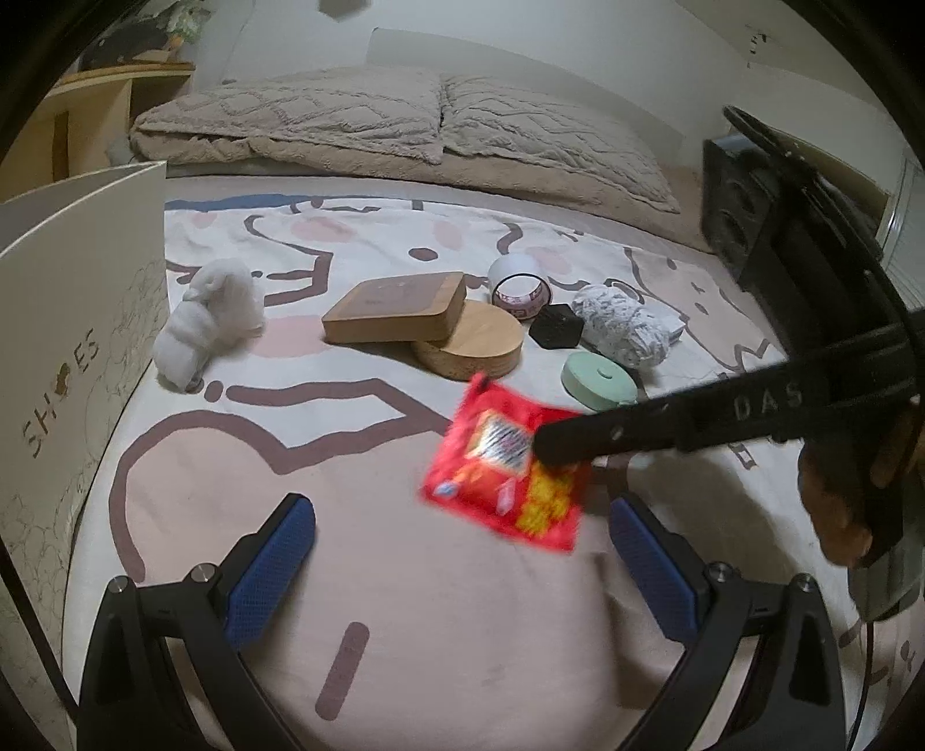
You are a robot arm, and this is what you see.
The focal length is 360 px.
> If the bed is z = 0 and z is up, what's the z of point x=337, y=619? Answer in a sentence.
It's 0.0 cm up.
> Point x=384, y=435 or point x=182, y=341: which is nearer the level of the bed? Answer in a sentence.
Point x=384, y=435 is lower.
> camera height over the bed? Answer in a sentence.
It's 11.8 cm up.
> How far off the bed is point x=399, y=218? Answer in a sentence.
It's 2.1 cm up.
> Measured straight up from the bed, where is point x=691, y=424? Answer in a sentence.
Its height is 6.8 cm.
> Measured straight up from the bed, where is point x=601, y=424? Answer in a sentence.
It's 3.7 cm up.
